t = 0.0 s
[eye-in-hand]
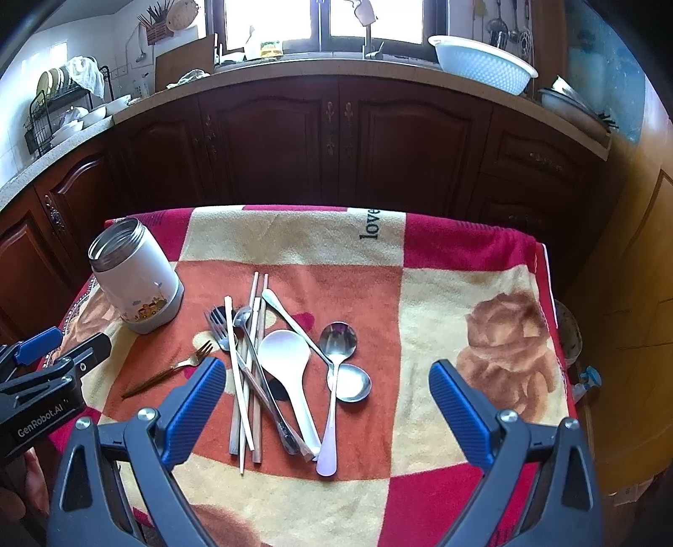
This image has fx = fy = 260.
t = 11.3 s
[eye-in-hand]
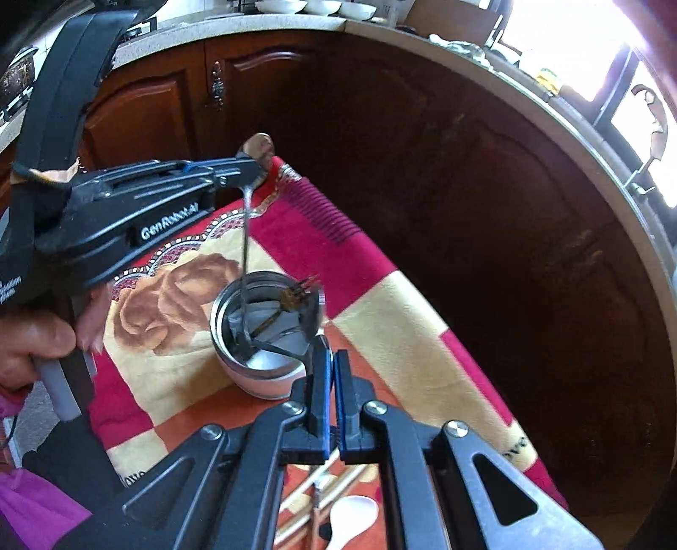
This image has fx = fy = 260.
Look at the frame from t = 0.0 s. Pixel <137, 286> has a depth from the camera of 24.4 cm.
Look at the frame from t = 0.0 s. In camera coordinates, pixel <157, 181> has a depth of 74.2 cm.
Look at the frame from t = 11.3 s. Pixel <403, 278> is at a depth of 30.8 cm.
